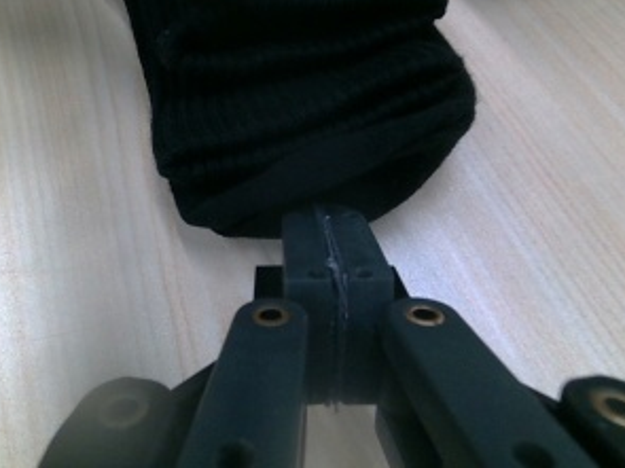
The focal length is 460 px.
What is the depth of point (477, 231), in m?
0.115
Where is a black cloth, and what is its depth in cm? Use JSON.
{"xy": [378, 96], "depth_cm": 9.9}
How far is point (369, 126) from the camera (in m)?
0.096
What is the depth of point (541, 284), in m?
0.108
